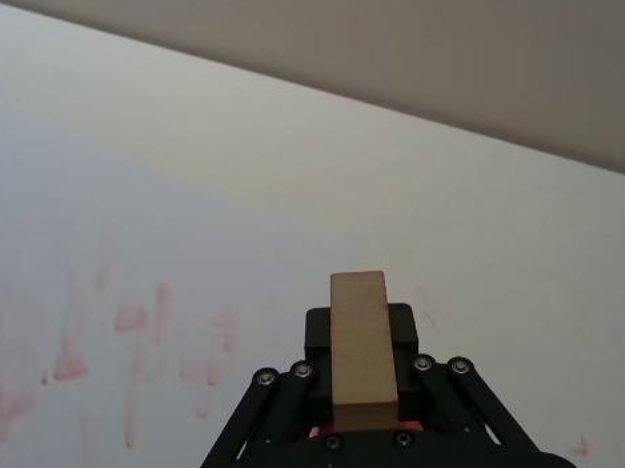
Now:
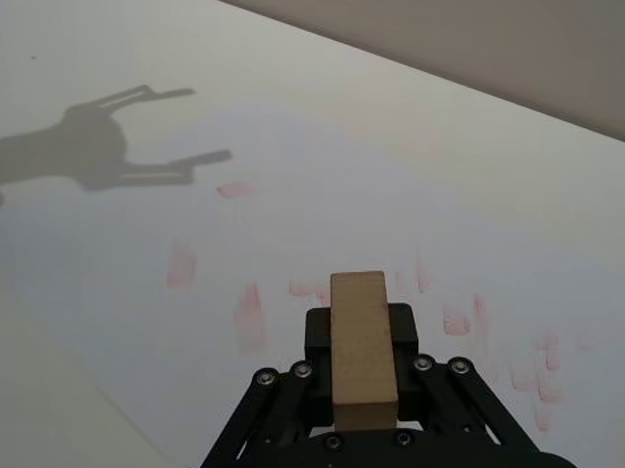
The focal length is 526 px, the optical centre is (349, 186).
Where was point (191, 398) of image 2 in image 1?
out of view
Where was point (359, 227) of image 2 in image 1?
[52, 225]
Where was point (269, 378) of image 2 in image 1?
on the gripper
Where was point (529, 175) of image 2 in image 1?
[260, 145]
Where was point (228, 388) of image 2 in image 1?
out of view
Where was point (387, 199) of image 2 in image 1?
[93, 190]
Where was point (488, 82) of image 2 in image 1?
[242, 54]
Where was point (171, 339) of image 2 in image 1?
out of view
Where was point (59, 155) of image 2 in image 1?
out of view
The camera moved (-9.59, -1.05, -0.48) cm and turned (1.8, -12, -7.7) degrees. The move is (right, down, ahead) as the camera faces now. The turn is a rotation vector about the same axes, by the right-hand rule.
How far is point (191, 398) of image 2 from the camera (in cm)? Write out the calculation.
Same point in image 1: out of view, so can't triangulate
Depth by eye ≈ 21.0 cm
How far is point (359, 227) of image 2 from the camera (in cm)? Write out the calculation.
Same point in image 1: (52, 225)
Lens distortion: small
With the camera's turn undone = (52, 225) rotated by (-1.8, 12, 7.7) degrees = (180, 208)
Parallax in x = 180 − 359 = -179 px
Pixels from centre = 180 − 349 = -169 px
Depth = (focal length × move right − pixels from centre × move ahead) / parallax = (526 × (-9.59) − (-169) × (-0.48)) / (-179) = (-5044.34 − 81.12) / (-179) = -5125.46 / (-179) = 28.6 cm
